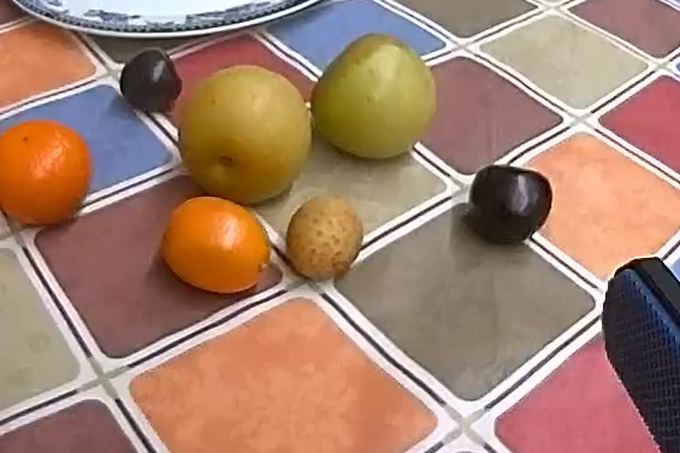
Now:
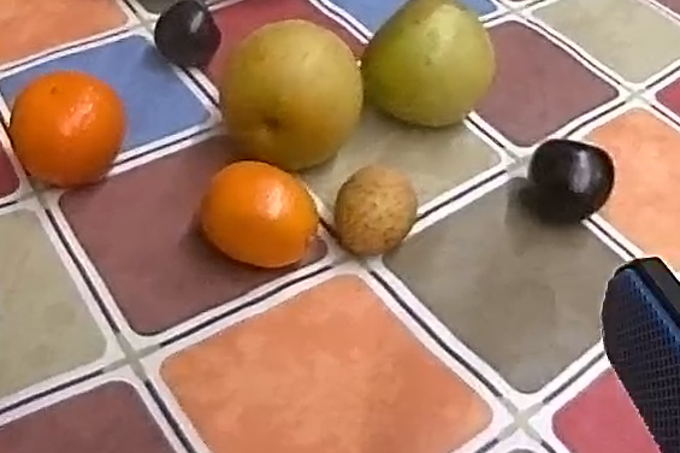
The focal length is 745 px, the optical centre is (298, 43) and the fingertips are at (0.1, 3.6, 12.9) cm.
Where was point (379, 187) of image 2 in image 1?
[325, 216]
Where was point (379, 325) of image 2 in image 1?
[331, 343]
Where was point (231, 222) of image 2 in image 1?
[190, 252]
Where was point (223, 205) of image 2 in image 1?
[182, 237]
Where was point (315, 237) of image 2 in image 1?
[269, 264]
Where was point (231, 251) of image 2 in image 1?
[192, 279]
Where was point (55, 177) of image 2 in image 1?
[30, 217]
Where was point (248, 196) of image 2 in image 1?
[205, 228]
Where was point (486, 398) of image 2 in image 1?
[431, 406]
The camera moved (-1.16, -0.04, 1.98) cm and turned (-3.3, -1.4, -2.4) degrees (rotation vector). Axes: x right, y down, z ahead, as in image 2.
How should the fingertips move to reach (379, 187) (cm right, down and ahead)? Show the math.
Same point in image 1: (325, 216)
Lens distortion: small
Without the rotation = (325, 216) rotated by (3.3, 1.4, 2.4) degrees = (337, 173)
Disparity in x = 337 - 379 = -42 px
Pixels from centre = 337 - 298 = 39 px
Depth = (focal length * move right - pixels from centre * move ahead) / disparity = (745 * (-1.16) - 39 * 1.98) / (-42) = (-864.2 - 77.22) / (-42) = -941.42 / (-42) = 22.4 cm
Right of the camera = (x - centre x) * depth / focal length = (379 - 298) * 22.4 / 745 = 2.4 cm
Down from the camera = (y - centre y) * depth / focal length = (187 - 43) * 22.4 / 745 = 4.3 cm
Offset = (right, down, depth) - fingertips = (2.4, 4.3, 22.4) - (0.1, 3.6, 12.9) = (2.3, 0.7, 9.5) cm
Is that point where the fingertips would close? no
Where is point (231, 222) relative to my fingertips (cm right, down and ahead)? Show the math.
Same point in image 1: (190, 252)
Lens distortion: too large to triangulate
Depth by eye ≈ 21.2 cm
Right of the camera = (x - centre x) * depth / focal length = (231 - 298) * 21.2 / 745 = -1.9 cm
Down from the camera = (y - centre y) * depth / focal length = (222 - 43) * 21.2 / 745 = 5.1 cm
Offset = (right, down, depth) - fingertips = (-1.9, 5.1, 21.2) - (0.1, 3.6, 12.9) = (-2.0, 1.5, 8.3) cm
Is that point where the fingertips would close? no
